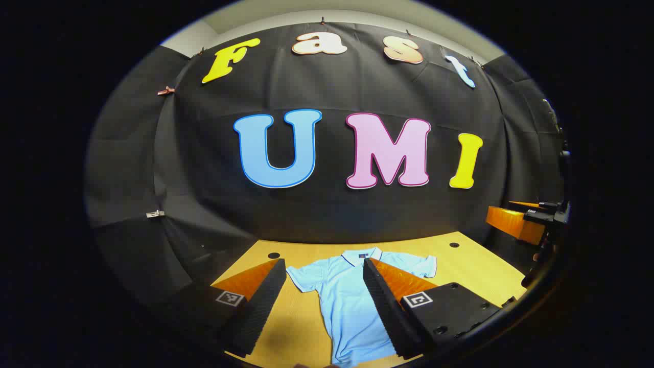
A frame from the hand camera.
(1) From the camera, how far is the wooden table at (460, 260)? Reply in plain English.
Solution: Measured from the camera, the wooden table at (460, 260) is 448 millimetres away.
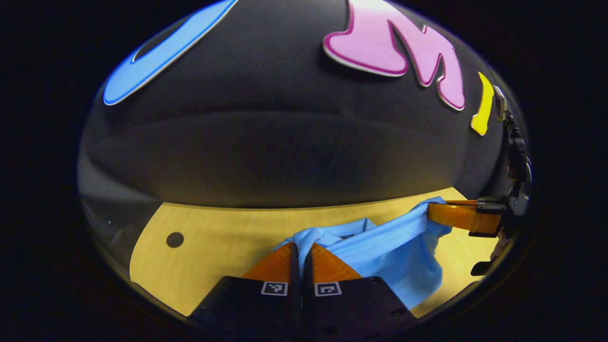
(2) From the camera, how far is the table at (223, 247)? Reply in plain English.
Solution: Measured from the camera, the table at (223, 247) is 224 millimetres away.
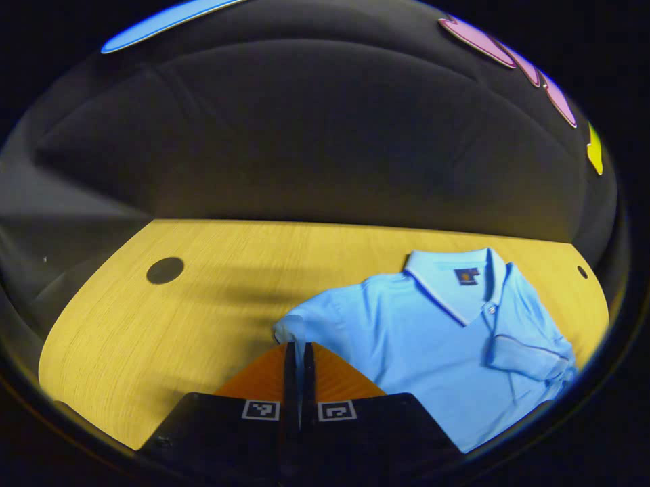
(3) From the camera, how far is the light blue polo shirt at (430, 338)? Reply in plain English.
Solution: Measured from the camera, the light blue polo shirt at (430, 338) is 159 millimetres away.
